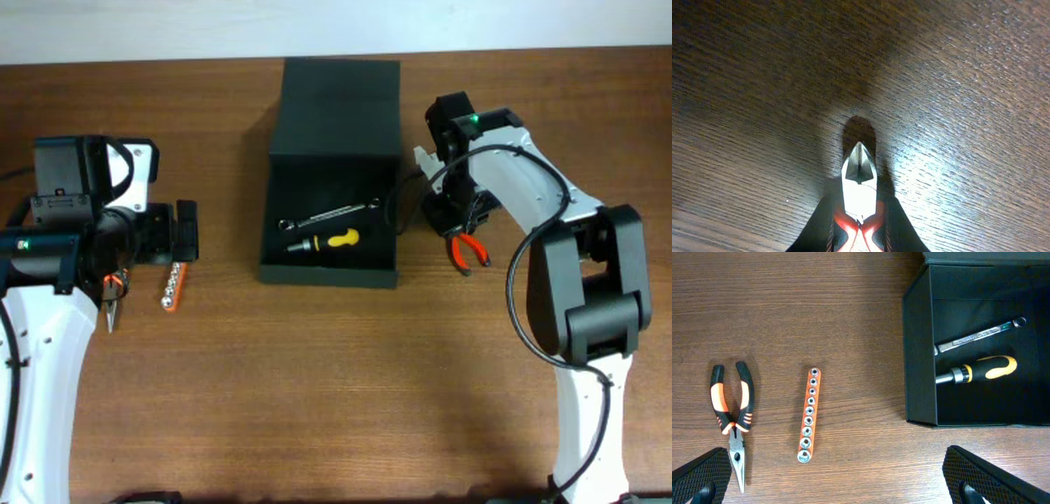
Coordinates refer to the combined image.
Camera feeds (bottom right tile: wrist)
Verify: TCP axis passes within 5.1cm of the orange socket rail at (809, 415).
Nope.
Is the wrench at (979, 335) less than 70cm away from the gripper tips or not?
Yep.
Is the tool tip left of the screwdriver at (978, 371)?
Yep.
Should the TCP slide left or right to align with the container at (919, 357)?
Right for the container at (919, 357).
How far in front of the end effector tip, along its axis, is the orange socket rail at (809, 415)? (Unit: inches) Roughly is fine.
That'd be 7in.
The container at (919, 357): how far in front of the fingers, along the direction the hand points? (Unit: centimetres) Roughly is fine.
Looks like 19cm.
